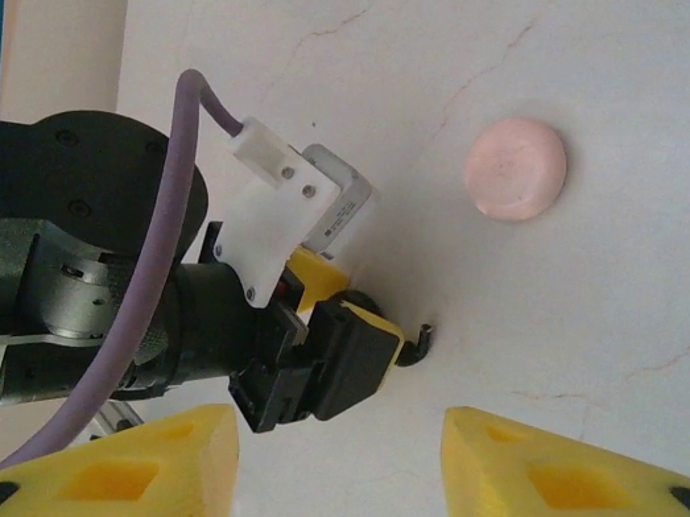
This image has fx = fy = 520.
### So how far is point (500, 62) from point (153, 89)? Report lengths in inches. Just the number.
18.0

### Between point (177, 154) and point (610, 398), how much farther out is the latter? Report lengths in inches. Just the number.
2.8

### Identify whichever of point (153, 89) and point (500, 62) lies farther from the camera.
point (153, 89)

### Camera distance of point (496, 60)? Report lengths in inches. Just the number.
10.6

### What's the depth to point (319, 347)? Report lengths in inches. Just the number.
9.8

